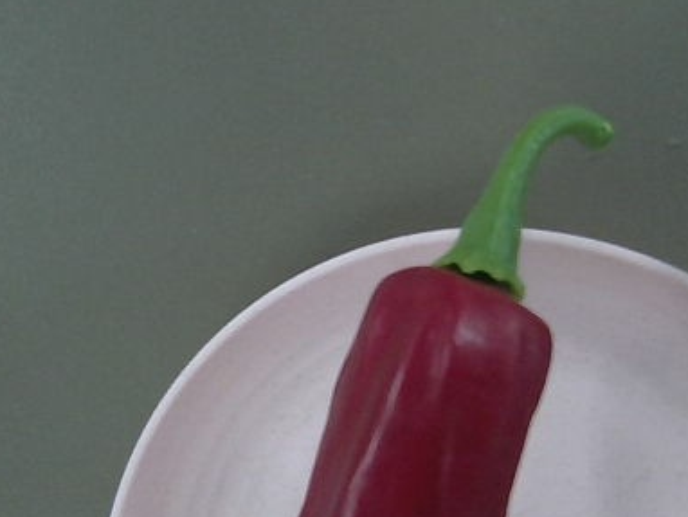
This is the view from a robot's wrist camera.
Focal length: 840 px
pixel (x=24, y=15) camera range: 27 cm.
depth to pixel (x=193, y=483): 23 cm.
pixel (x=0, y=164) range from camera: 27 cm.
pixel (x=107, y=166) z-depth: 26 cm.
